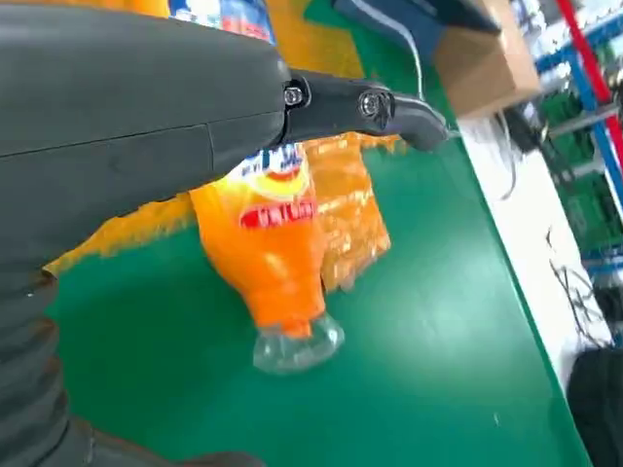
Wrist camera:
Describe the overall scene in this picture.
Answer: A dark robotic arm or gripper reaches over a green surface where an orange bottle with a clear cap lies among orange and yellow items. In the upper right are a cardboard box, some cables, and blue and red framework.
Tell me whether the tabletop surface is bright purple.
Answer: No, it is green.
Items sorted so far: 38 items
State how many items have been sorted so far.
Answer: So far, 38 items have been sorted.
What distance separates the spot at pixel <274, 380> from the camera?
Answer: ~327 mm
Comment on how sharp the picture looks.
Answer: Somewhat blurry, especially the background.
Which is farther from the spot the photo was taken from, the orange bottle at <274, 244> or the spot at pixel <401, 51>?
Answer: the spot at pixel <401, 51>
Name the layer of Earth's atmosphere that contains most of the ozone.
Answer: Most of the ozone is found in the stratosphere.
